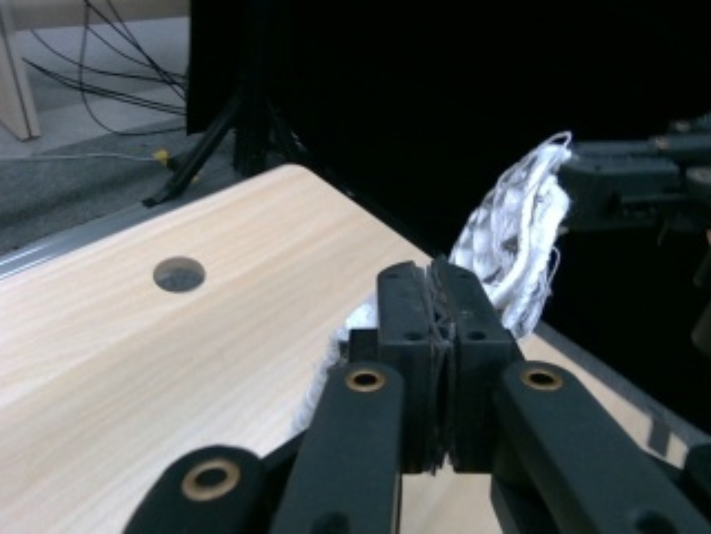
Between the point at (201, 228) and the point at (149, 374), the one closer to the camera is the point at (149, 374).
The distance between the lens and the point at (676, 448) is 0.485 m.
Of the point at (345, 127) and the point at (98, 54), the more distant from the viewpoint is the point at (98, 54).
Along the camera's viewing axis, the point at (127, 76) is 1.906 m out.
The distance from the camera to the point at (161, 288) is 0.483 m.
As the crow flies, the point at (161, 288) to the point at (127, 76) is 1.750 m.
